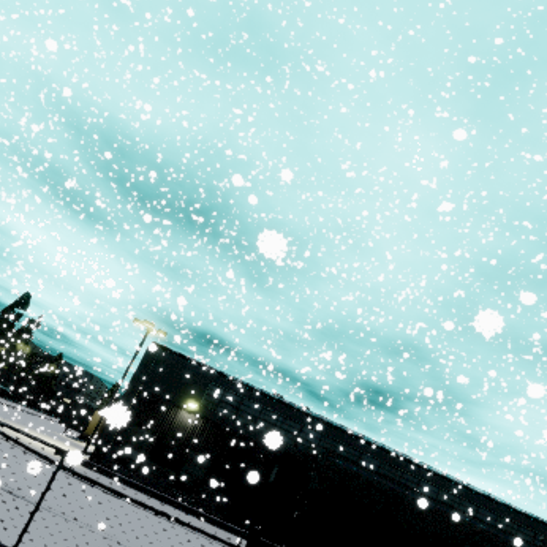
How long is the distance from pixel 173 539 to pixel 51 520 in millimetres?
7922

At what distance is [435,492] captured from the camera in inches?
1124

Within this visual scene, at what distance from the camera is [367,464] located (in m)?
28.7

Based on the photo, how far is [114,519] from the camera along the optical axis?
1605 centimetres

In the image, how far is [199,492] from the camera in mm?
26610

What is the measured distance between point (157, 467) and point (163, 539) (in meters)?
11.0

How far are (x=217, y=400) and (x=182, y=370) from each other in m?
2.70

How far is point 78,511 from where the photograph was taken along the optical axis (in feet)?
48.0

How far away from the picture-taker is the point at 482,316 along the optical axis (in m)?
2.87

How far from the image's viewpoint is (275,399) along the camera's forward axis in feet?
95.4

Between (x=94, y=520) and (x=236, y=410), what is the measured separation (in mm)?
14920

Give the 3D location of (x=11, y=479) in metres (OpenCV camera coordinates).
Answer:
(-8.14, 6.54, 14.82)

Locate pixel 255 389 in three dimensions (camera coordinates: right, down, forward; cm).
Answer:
(-108, 717, 2912)

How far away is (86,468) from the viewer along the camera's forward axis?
25821 mm

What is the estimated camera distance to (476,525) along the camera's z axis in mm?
9283

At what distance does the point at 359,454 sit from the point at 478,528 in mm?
20458

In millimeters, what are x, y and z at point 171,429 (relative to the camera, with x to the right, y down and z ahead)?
(-5826, 9150, 27725)
